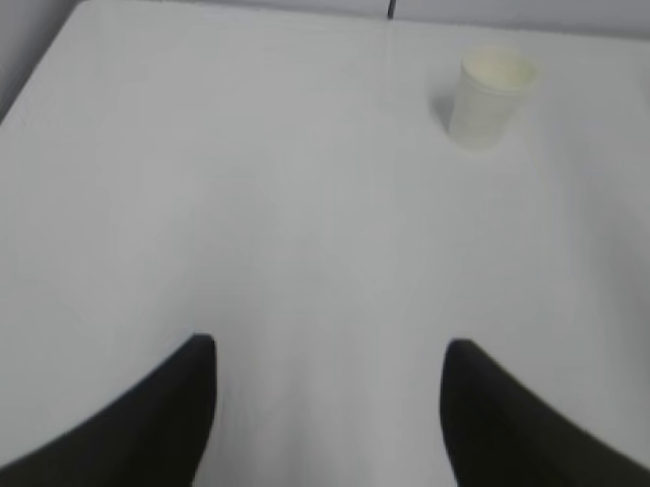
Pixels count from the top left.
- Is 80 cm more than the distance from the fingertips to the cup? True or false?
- true
